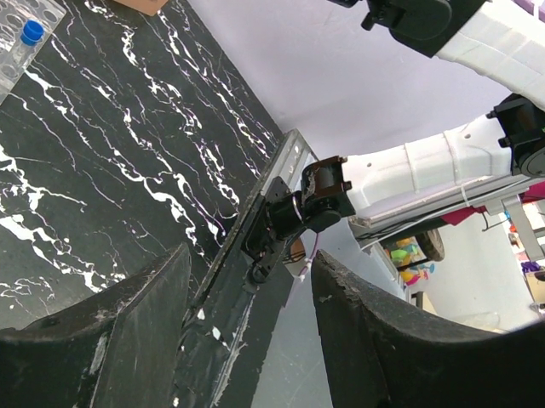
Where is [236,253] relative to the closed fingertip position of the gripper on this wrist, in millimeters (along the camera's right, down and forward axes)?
(-40, 49, 358)

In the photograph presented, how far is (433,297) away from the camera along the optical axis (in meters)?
2.744

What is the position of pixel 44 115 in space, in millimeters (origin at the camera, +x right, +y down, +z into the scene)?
(-224, -87, 348)

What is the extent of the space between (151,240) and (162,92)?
8.92 inches

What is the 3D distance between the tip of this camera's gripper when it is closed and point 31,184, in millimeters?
265

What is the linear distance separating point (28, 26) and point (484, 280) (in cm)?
294.4

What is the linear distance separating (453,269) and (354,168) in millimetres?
2609

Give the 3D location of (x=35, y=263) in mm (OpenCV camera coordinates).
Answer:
(-196, 49, 292)

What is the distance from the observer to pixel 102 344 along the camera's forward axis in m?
0.065

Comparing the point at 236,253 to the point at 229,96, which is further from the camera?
the point at 229,96

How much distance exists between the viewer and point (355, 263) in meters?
0.827

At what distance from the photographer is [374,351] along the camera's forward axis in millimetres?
71

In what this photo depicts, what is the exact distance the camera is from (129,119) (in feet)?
1.435

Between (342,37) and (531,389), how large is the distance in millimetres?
718

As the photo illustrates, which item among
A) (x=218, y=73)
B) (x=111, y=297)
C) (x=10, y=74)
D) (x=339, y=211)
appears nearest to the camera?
(x=111, y=297)

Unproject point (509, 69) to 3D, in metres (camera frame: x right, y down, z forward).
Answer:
(0.221, -0.126, 0.353)

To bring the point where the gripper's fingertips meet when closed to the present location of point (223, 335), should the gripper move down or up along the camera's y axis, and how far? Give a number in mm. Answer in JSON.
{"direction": "down", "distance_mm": 135}

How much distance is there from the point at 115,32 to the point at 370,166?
1.264ft

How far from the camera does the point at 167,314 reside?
112 mm

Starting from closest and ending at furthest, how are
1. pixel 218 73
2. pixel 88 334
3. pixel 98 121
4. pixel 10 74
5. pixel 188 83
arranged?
pixel 88 334 → pixel 10 74 → pixel 98 121 → pixel 188 83 → pixel 218 73

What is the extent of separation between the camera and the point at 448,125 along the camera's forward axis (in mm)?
736

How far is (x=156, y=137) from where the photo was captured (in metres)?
0.465

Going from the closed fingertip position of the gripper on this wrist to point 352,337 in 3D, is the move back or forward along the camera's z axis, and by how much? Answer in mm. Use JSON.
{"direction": "back", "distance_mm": 63}

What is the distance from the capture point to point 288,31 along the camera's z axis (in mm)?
682

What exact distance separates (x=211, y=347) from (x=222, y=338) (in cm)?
2.1

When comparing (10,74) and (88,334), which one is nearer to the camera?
(88,334)

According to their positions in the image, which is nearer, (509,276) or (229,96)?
(229,96)
